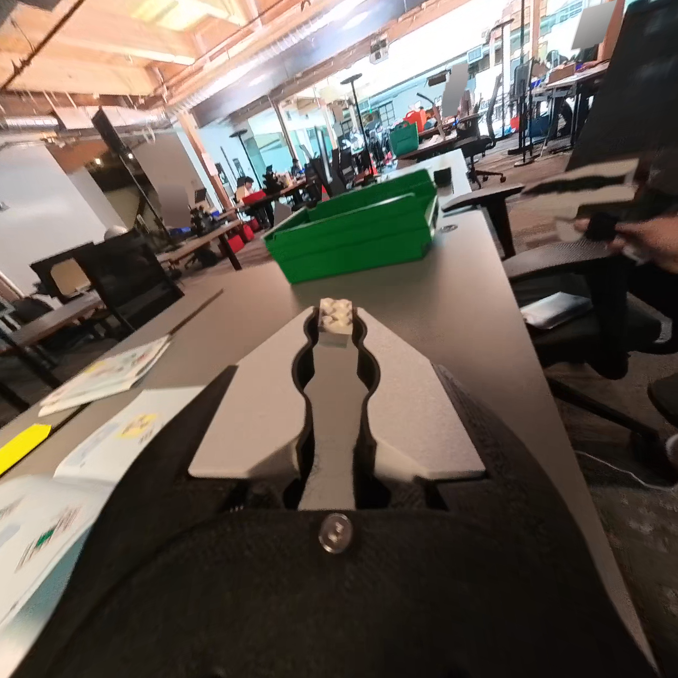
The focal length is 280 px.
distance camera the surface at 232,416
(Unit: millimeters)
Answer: ~77 mm
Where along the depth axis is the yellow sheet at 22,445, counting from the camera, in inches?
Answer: ~15 in
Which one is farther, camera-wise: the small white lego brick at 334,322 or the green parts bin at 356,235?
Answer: the green parts bin
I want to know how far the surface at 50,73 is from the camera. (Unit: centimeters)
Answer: ~418 cm
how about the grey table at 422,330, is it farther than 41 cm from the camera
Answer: no
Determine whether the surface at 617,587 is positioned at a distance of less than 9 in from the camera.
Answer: yes
